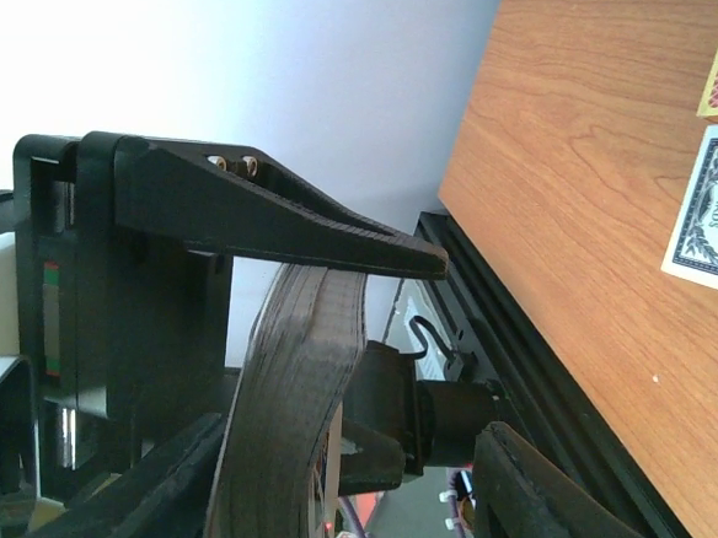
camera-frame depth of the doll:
Not in this picture
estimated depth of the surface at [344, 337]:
7.8 cm
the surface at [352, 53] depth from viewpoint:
50.0 cm
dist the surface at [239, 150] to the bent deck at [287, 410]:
9.1 cm
